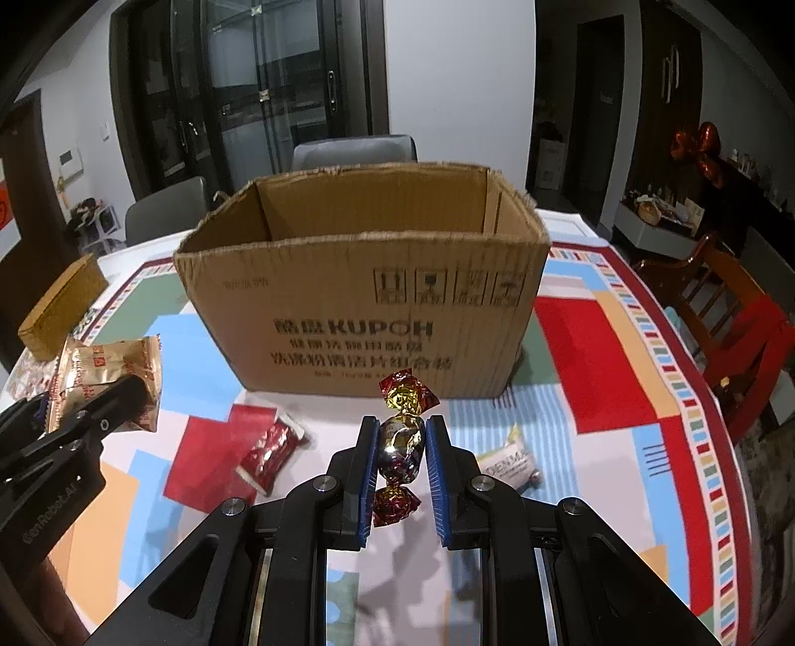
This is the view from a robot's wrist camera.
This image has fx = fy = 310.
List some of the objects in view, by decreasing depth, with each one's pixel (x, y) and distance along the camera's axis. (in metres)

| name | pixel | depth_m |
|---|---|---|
| cardboard box | [551, 153] | 2.541 |
| gray chair | [378, 149] | 0.722 |
| gray chair | [176, 208] | 0.637 |
| red cloth | [603, 391] | 0.242 |
| red cloth | [202, 474] | 0.199 |
| red candy packet | [260, 468] | 0.194 |
| cardboard box | [338, 281] | 0.161 |

